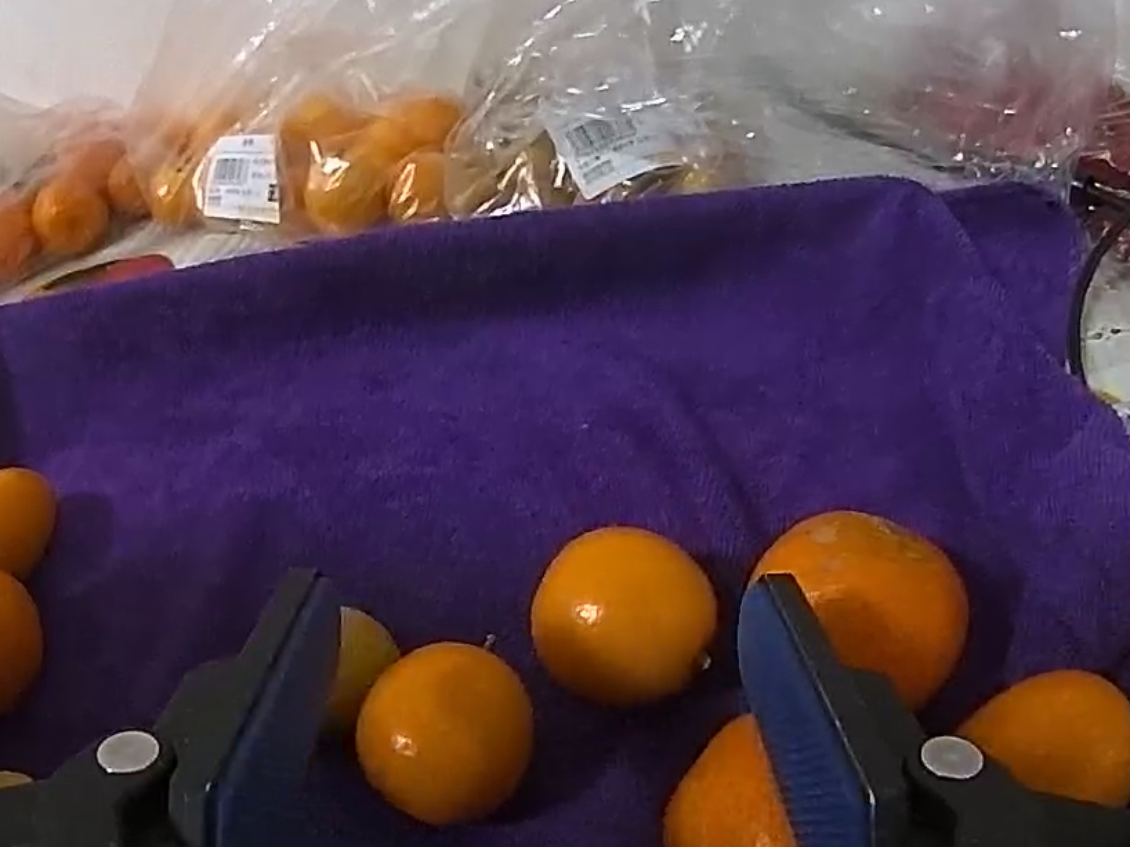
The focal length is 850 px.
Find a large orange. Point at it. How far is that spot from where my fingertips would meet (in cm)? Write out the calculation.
Where the fingertips would meet: pixel (547, 606), depth ≈ 12.9 cm
Large orange: pixel (619, 605), depth ≈ 14.8 cm
Ahead = object depth - fingertip depth = 14.8 - 12.9 = 1.9 cm
Right of the fingertips ≈ 1.3 cm
Down from the fingertips ≈ 0.5 cm
Distance = √(ahead² + right² + down²) = √(1.9² + 1.3² + 0.5²) = 2.4 cm
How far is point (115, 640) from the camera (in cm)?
18.7
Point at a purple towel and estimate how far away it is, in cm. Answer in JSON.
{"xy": [404, 412], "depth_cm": 23.8}
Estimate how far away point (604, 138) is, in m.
0.286
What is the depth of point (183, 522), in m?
0.217
